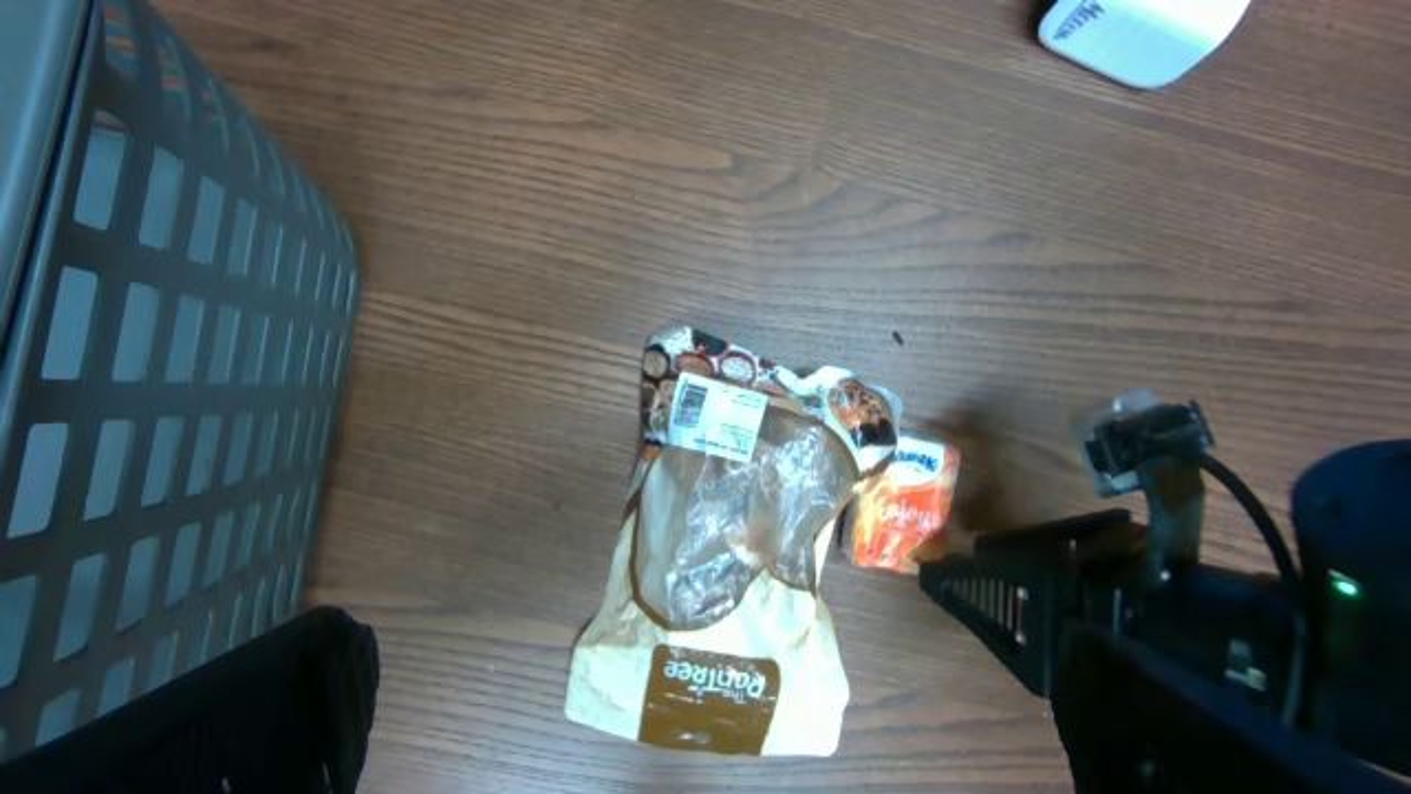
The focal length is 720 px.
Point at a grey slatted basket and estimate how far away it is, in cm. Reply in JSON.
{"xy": [179, 256], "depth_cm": 20.5}
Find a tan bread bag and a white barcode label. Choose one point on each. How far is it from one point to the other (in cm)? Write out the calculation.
Tan bread bag: pixel (708, 664), depth: about 37.4 cm
White barcode label: pixel (717, 409), depth: about 37.9 cm
Gap in the image plane: about 13.4 cm
Depth gap = 37.9 - 37.4 = 0.5 cm
Straight-line distance = sqrt(gap in the image plane^2 + depth gap^2) = sqrt(13.4^2 + 0.5^2) = 13.4 cm
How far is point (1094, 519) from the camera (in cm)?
31.2
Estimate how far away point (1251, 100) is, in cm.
44.2
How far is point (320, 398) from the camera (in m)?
0.35
